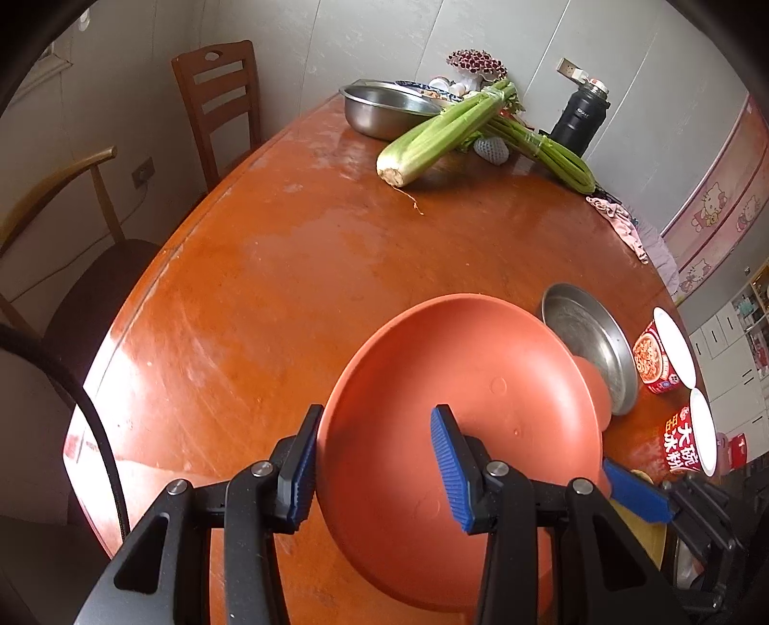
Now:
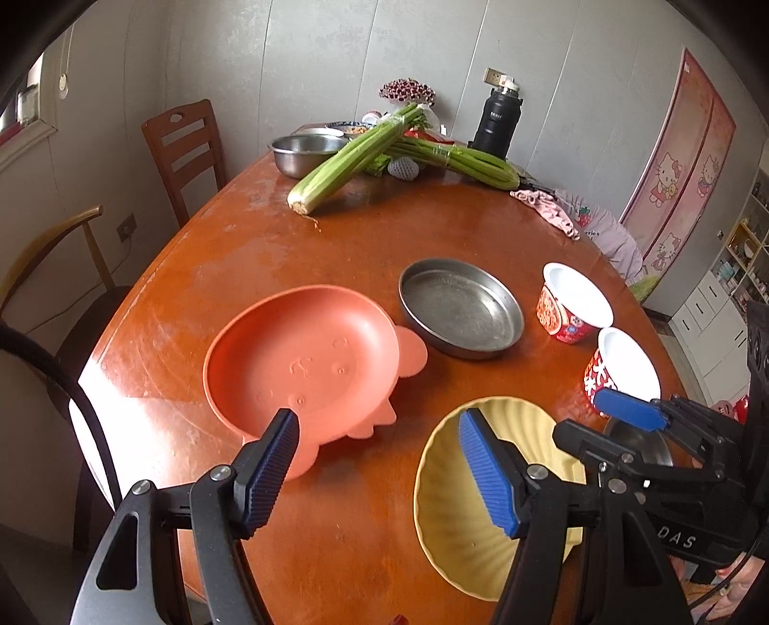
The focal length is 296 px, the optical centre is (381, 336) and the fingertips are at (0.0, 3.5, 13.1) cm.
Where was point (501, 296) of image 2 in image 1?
[614, 339]
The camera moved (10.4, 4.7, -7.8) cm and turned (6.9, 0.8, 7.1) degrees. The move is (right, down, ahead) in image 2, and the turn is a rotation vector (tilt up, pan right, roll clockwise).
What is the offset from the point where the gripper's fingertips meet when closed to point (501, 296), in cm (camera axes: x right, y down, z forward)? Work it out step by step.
Match in image 1: (614, 339)
Lens distortion: too large to triangulate
Depth ≈ 32.4 cm
Right of the camera ≈ 14.0 cm
Down from the camera ≈ -4.6 cm
From the fingertips = (right, down, depth) − fingertips = (14.0, -4.6, 32.4) − (0.0, 3.5, 13.1) = (14.0, -8.1, 19.3) cm
Between the fingers? no
